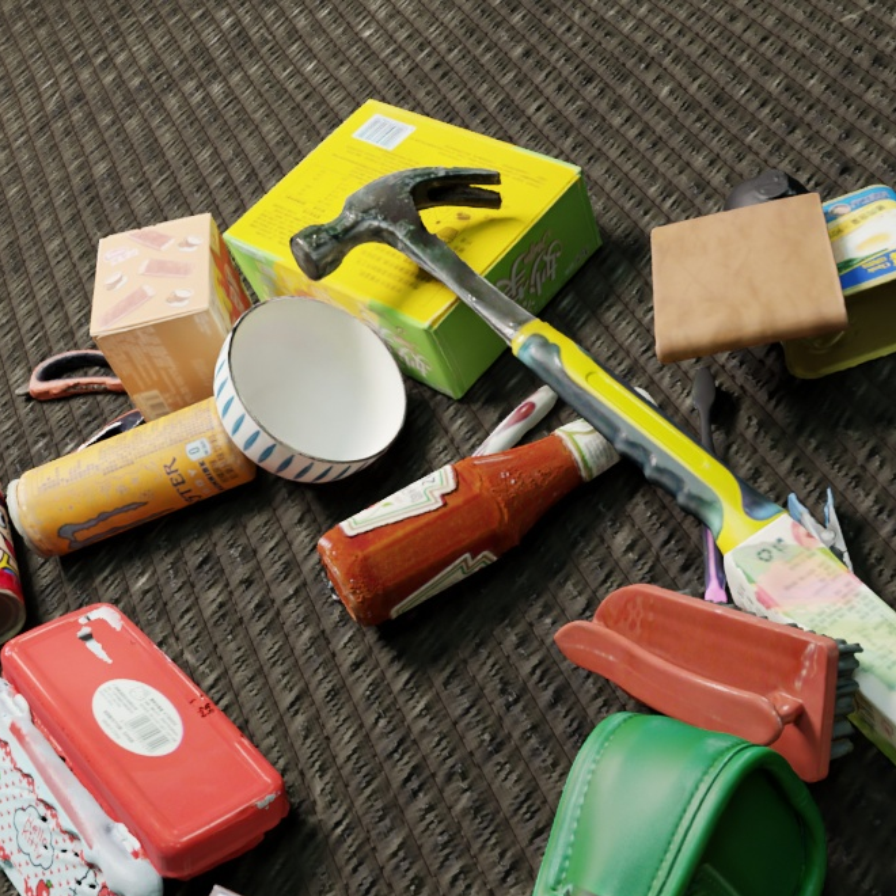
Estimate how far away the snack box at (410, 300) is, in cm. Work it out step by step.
Edge pixels: (295, 165), (551, 301)
True size parallel to the image plane: about 19.5 cm
Size in the image = sqrt((551 - 295)^2 + (301 - 165)^2) = 290 px
Focal length: about 1250 px
Distance from the camera = focal length * true size / size in the image = 1250 * 19.5 / 290 = 84.1 cm
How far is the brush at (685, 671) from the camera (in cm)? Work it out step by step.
Edge pixels: (553, 636), (833, 737)
True size parallel to the image plane: about 13.7 cm
Size in the image = sqrt((833 - 553)^2 + (737 - 636)^2) = 298 px
Distance from the camera = focal length * true size / size in the image = 1250 * 13.7 / 298 = 57.5 cm
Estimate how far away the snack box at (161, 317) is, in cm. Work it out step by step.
Edge pixels: (167, 220), (167, 414)
True size parallel to the image plane: about 12.7 cm
Size in the image = 414 - 220 = 194 px
Distance from the camera = focal length * true size / size in the image = 1250 * 12.7 / 194 = 81.8 cm
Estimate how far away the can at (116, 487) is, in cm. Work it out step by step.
Edge pixels: (14, 525), (231, 438)
True size parallel to the image plane: about 14.8 cm
Size in the image = sqrt((231 - 14)^2 + (525 - 438)^2) = 234 px
Distance from the camera = focal length * true size / size in the image = 1250 * 14.8 / 234 = 79.1 cm
